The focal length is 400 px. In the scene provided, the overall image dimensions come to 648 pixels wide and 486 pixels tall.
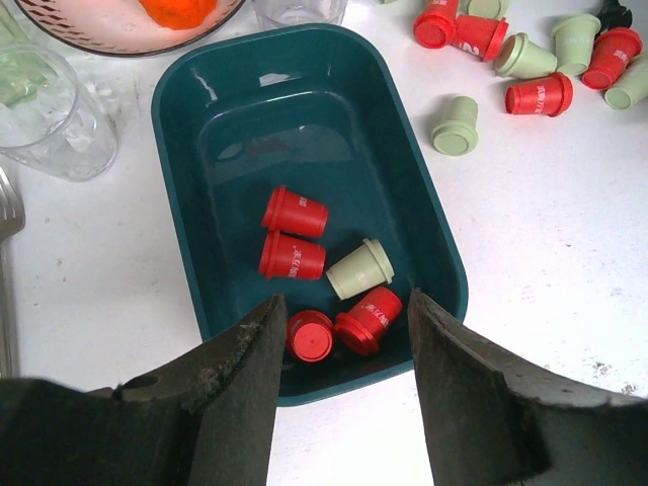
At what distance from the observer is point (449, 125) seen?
309mm

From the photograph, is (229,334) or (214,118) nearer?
(229,334)

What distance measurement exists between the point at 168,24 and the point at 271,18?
87 mm

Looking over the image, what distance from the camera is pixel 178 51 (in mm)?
336

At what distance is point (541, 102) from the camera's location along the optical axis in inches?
12.73

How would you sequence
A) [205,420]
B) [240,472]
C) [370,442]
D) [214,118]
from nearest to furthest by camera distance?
[205,420], [240,472], [370,442], [214,118]

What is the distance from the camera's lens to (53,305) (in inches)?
11.45

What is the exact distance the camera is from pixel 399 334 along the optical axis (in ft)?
0.95

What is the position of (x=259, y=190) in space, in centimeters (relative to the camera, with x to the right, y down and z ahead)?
(-5.2, -4.3, 31.6)

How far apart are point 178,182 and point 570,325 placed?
313 millimetres

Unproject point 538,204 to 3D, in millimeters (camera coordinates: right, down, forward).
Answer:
(180, -34, 332)

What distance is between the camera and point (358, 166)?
325mm

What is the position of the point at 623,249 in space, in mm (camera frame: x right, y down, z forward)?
(250, 4, 328)

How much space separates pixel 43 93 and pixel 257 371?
0.30 meters

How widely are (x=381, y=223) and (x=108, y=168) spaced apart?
0.22 m

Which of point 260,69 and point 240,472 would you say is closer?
point 240,472

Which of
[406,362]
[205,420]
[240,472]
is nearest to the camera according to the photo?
[205,420]

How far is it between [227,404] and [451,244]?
0.660ft

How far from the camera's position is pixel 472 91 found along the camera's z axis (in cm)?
35.0

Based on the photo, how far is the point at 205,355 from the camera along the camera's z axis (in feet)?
0.30

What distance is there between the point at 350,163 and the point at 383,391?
0.587ft

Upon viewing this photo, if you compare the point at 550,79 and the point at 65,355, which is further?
the point at 550,79

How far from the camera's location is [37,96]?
28.5 cm
